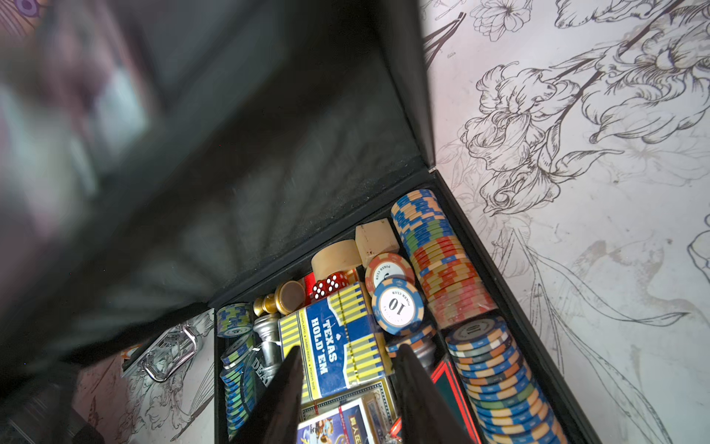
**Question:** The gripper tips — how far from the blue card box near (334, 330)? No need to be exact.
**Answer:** 11 cm

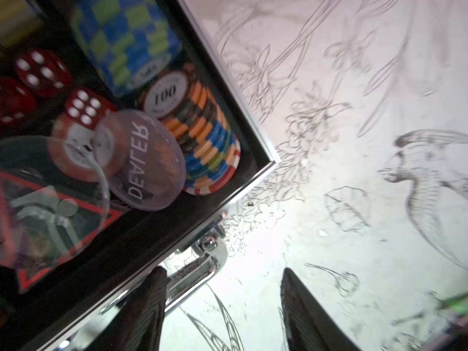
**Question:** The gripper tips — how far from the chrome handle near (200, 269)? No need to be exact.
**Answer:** 5 cm

